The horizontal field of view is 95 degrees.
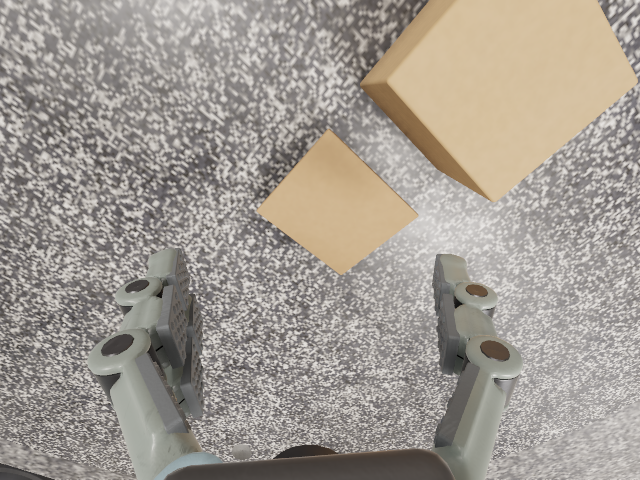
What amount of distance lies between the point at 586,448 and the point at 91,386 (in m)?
0.671

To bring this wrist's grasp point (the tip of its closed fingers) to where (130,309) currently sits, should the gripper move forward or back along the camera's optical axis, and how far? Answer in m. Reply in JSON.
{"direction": "back", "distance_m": 0.044}

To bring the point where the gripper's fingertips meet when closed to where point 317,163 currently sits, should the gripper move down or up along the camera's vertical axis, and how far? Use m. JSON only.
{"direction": "up", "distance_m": 0.070}

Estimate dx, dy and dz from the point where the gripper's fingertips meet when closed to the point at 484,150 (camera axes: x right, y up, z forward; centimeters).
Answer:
(8.6, 6.4, 0.2)

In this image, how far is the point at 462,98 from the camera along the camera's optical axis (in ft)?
0.445

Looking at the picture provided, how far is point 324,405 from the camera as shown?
0.360m

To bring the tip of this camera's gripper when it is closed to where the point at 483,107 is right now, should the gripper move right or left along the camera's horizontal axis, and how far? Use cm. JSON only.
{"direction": "right", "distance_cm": 8.1}

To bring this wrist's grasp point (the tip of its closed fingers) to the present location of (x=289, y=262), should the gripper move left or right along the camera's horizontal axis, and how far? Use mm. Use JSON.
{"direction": "left", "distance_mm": 25}

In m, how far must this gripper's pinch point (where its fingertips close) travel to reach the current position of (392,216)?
0.096

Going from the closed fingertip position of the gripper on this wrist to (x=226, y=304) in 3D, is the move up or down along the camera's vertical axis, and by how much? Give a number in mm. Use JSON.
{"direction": "down", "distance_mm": 44}

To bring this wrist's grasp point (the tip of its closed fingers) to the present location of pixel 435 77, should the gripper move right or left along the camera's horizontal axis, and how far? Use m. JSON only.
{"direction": "right", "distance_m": 0.055}

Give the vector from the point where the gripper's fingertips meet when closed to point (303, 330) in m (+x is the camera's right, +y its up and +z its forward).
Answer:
(-0.014, -0.075, 0.158)

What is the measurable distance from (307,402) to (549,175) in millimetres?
344

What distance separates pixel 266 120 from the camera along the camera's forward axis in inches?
8.30

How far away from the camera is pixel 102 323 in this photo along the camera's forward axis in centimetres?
28.9

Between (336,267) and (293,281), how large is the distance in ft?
0.170

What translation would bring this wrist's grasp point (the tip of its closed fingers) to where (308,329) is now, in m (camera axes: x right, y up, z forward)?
(-0.009, -0.074, 0.158)

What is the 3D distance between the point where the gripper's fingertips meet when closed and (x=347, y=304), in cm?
15.5

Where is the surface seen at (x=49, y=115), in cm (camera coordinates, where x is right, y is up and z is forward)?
(-19.0, 8.7, 20.4)

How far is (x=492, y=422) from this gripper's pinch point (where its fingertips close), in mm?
89
